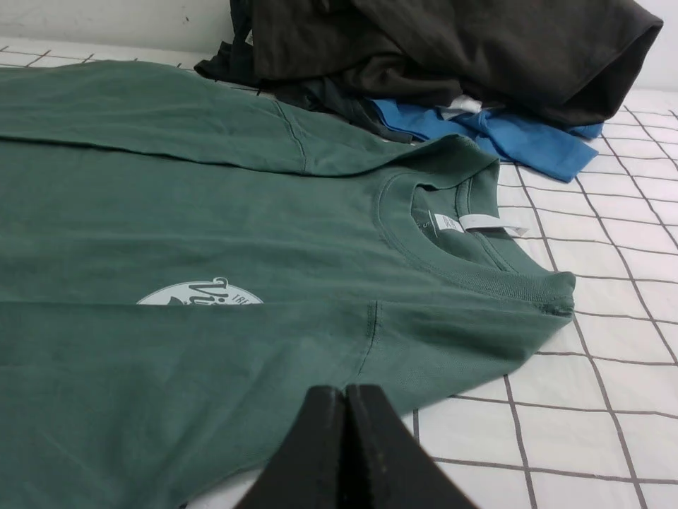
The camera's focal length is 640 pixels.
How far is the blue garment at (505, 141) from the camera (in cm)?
55.2
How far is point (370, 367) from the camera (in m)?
0.344
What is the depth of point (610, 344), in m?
0.374
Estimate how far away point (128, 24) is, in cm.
71.2
